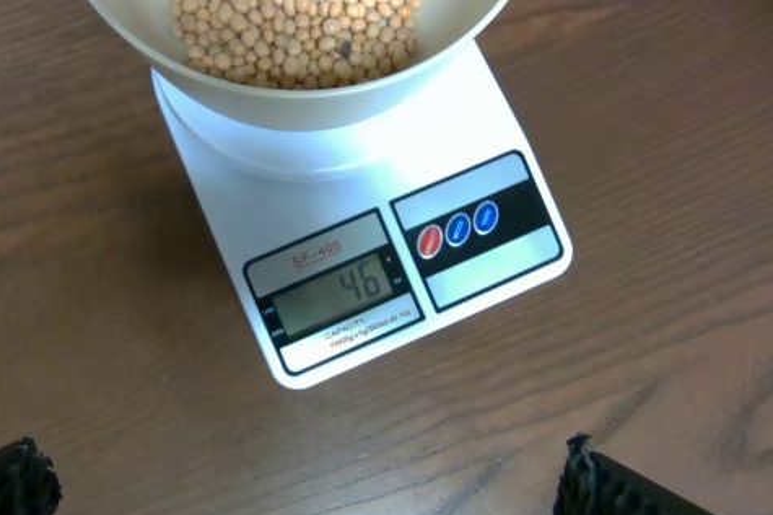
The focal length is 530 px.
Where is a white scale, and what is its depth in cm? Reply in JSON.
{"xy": [388, 227], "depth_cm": 24.3}
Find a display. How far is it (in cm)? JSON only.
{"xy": [355, 286], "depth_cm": 24.1}
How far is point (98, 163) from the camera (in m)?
0.265
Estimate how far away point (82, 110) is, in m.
0.270
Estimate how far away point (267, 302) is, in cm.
23.8
